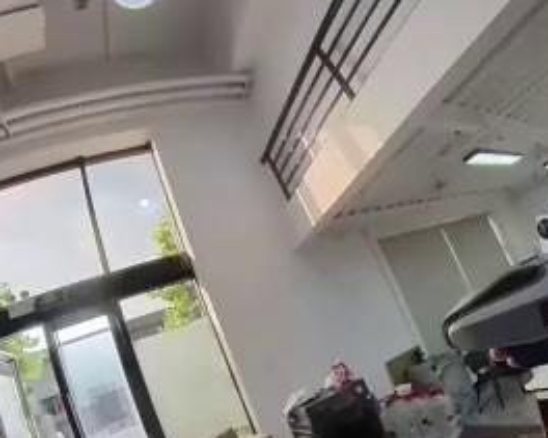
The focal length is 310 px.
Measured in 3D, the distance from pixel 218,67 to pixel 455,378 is 17.3 ft.
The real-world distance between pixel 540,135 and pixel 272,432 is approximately 17.1 ft.
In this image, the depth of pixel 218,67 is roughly 15.5 ft.
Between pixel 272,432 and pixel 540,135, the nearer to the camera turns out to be pixel 272,432.
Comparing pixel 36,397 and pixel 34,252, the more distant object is pixel 34,252.
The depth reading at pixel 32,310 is 8.9 ft.
